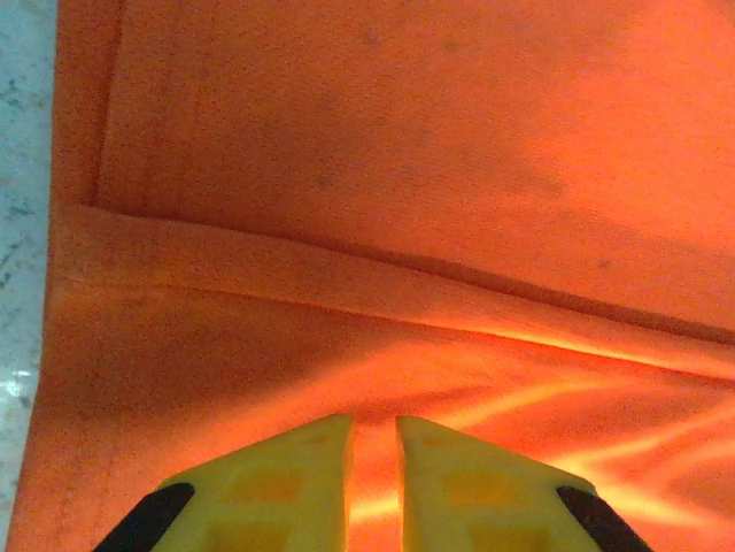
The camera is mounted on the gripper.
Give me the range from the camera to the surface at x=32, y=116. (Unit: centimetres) 8.2 centimetres
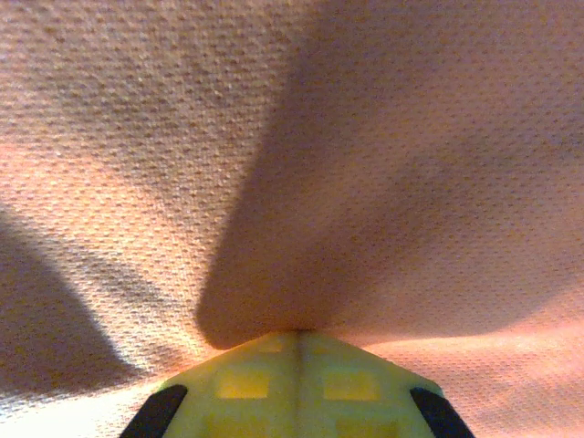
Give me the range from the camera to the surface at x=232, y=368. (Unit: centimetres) 7.0 centimetres
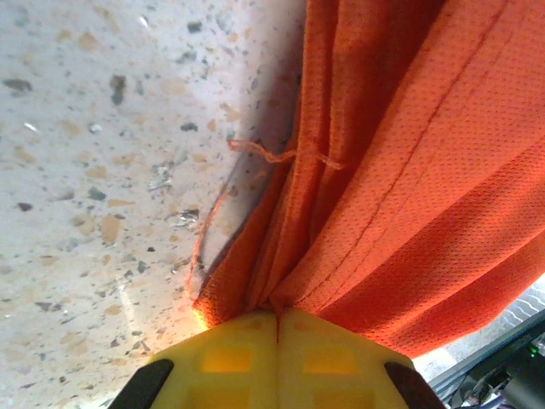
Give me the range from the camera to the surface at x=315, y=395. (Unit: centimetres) 5.6 centimetres
